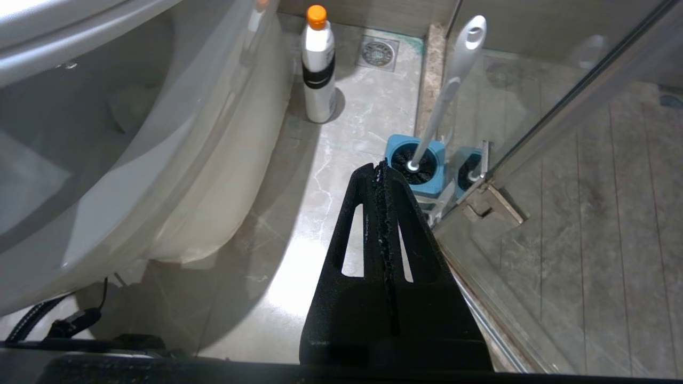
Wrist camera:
depth of the white bottle seen at (319, 64)
Report lengths in cm. Return JSON.
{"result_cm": 53.0}
depth of the surface at (506, 199)
Report lengths in cm. Return JSON.
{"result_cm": 34.0}
depth of the blue holder seen at (419, 166)
Report lengths in cm. Return JSON.
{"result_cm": 51.0}
depth of the surface at (266, 208)
Report lengths in cm. Return JSON.
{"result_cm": 62.2}
depth of the surface at (463, 166)
Report lengths in cm. Return JSON.
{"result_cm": 42.7}
depth of the surface at (608, 101)
Report lengths in cm. Return JSON.
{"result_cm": 20.6}
From this vantage point, how far off is the surface at (118, 296)? Report lengths in cm. Return JSON.
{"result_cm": 57.5}
i need the depth for the surface at (209, 278)
Report lengths in cm. Return JSON.
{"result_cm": 58.3}
